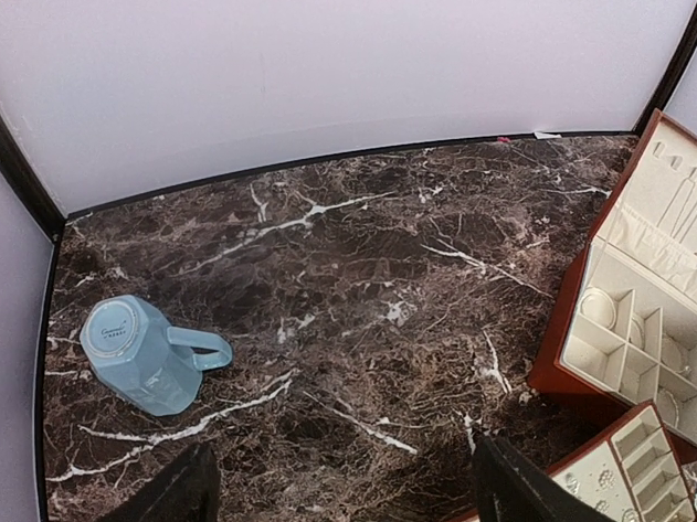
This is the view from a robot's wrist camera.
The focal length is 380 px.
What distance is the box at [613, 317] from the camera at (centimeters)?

It's roughly 38.4 cm from the lens.

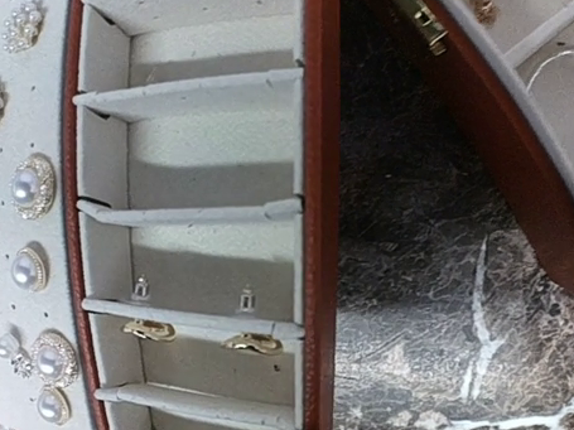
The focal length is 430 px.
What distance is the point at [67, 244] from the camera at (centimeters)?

It's roughly 8.6 cm from the lens.

